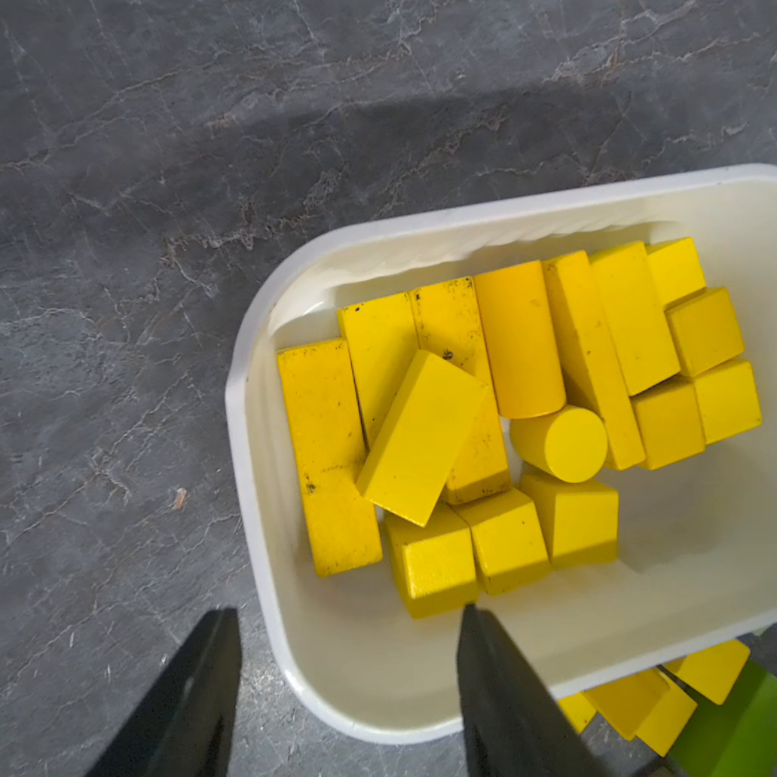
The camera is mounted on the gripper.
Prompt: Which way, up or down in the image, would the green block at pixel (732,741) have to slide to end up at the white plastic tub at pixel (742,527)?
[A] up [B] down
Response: A

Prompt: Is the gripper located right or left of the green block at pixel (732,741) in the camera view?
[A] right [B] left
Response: B

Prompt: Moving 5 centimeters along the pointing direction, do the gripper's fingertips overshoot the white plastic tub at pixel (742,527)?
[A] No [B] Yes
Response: A

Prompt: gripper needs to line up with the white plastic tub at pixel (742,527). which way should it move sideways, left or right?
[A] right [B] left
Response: A

